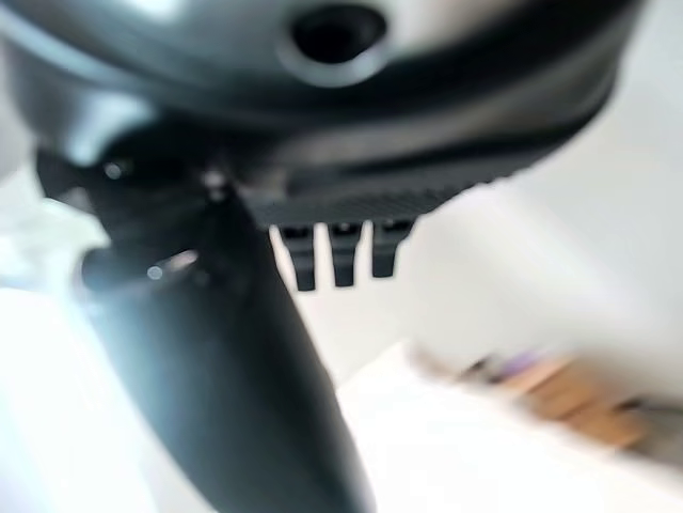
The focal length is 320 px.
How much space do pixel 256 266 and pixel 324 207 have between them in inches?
0.85

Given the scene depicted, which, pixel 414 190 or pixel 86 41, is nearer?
pixel 86 41

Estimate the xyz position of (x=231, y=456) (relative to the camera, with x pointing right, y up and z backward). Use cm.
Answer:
(-2.2, -3.8, -6.4)

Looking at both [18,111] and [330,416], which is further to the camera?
[330,416]

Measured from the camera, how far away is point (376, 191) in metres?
0.064

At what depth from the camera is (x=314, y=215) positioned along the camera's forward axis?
0.078 meters

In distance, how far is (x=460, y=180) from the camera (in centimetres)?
6.4

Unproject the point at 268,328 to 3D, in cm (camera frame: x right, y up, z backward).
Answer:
(-1.4, -1.2, -6.1)

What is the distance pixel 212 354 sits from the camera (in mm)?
56

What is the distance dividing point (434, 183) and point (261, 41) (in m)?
0.038

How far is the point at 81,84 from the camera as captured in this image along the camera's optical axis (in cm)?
4.5

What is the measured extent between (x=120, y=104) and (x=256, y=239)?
0.029 m

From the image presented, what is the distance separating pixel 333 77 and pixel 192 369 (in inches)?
2.06

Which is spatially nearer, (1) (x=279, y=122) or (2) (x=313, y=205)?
(1) (x=279, y=122)

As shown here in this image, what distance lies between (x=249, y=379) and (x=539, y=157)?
6.9 centimetres

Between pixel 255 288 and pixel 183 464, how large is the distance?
0.039 metres

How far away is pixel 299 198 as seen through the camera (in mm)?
65

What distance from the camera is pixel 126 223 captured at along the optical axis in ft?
0.178

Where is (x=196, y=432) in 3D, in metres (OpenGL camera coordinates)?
(-0.027, -0.031, -0.062)

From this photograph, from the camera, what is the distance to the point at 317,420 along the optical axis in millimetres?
69

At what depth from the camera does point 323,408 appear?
0.232 ft
